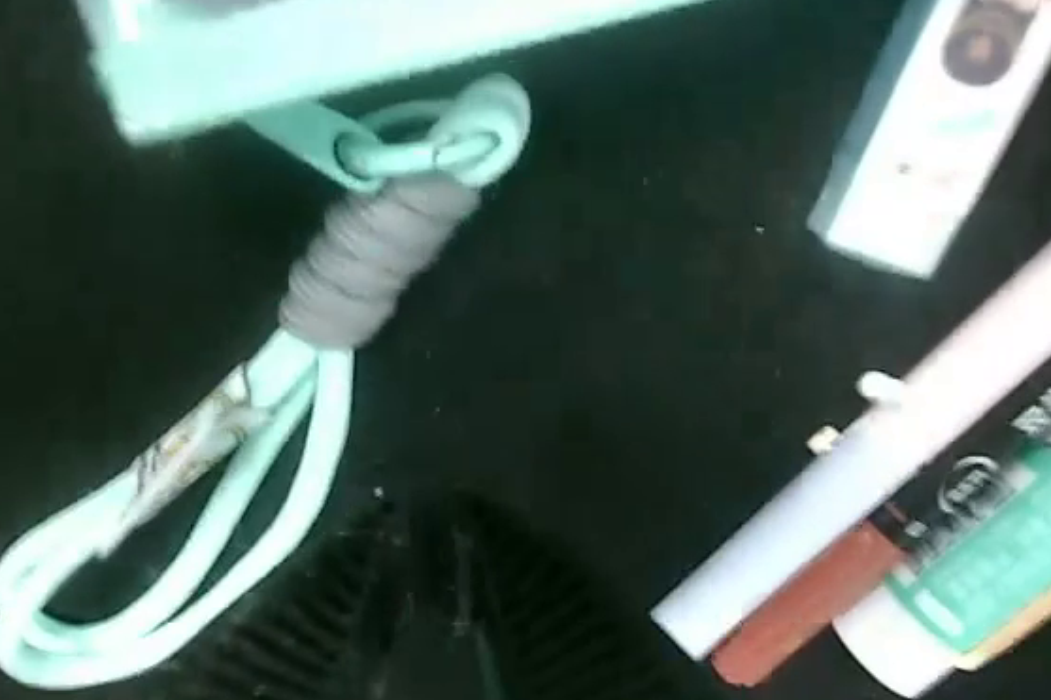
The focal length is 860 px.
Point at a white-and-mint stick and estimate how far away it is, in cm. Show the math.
Position in the image: (944, 119)
Endpoints: (881, 58), (1016, 130)
Size in pixels = √((1016 − 881)² + (130 − 58)²) = 153 px
Physical size ≈ 2.0 cm
Depth = focal length × physical size ÷ size in pixels = 860 × 2.0 ÷ 153 = 11.2 cm
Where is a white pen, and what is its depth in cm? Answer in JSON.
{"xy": [897, 431], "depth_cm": 13.7}
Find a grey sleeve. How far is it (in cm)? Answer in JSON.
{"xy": [378, 261], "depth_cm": 12.6}
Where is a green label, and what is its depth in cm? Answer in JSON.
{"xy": [982, 572], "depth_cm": 14.0}
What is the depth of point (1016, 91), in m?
0.110
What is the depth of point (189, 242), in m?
0.139
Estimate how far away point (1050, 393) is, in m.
0.133
